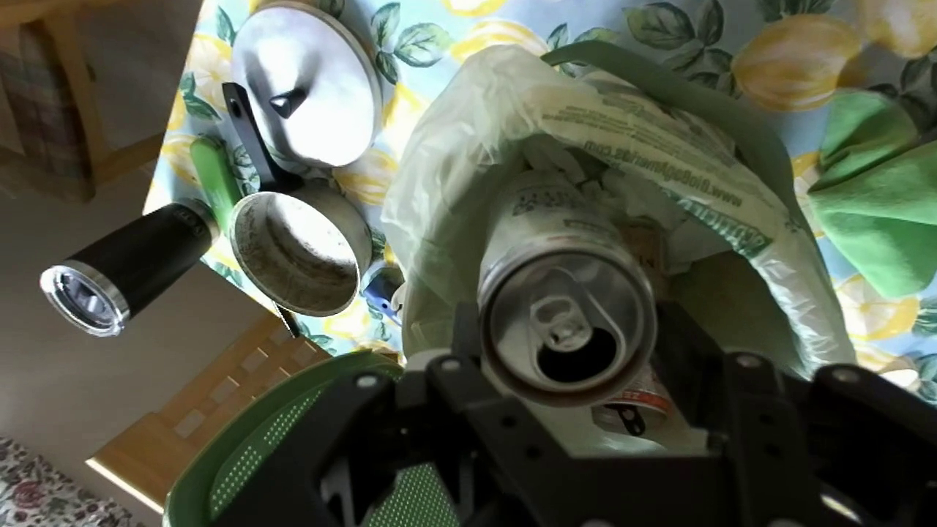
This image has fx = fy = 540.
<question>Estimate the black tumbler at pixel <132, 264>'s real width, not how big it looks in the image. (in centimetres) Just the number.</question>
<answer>8.7</answer>
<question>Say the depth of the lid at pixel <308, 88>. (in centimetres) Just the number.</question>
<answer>51.3</answer>
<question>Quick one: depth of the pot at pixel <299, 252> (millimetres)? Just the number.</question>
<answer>676</answer>
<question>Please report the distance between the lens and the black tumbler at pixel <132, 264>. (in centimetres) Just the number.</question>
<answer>58.8</answer>
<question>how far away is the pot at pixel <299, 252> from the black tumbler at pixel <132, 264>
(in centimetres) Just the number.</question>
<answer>17.8</answer>
